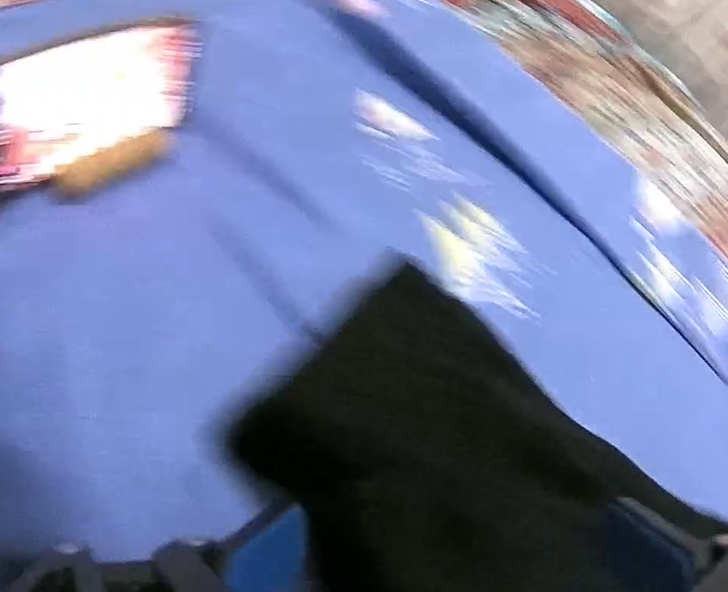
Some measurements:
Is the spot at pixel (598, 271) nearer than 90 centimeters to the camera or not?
Yes

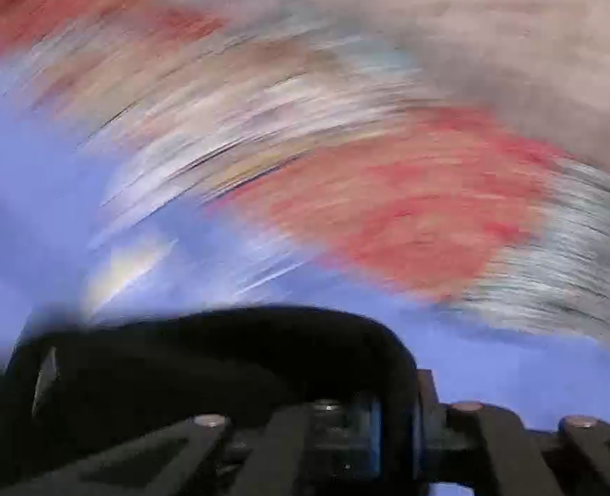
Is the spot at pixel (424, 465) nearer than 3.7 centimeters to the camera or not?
No

